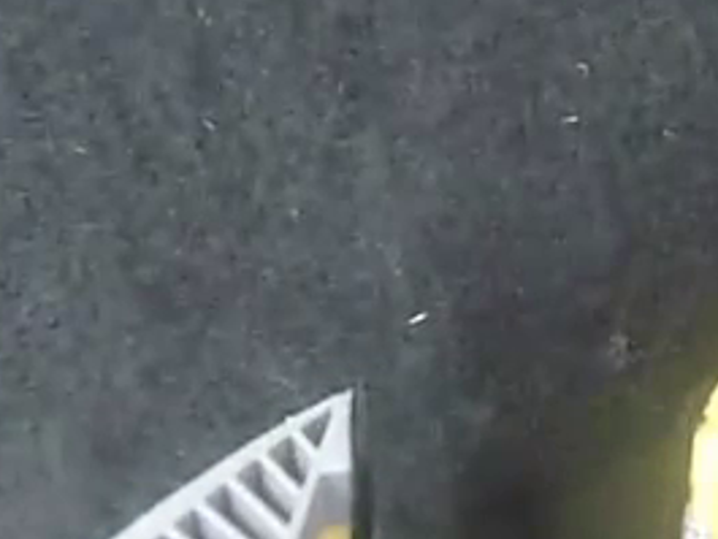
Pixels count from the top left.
the spot at pixel <564, 497> depth estimate: 5.5 inches.
the spot at pixel <166, 469> distance to camera: 5.9 inches.
the spot at pixel <142, 247> observed depth: 6.0 inches.
lens-to-spot at pixel <41, 23> distance: 6.1 inches.
the spot at pixel <673, 185> z distance from camera: 5.5 inches.
range to the spot at pixel <107, 329>: 6.0 inches.
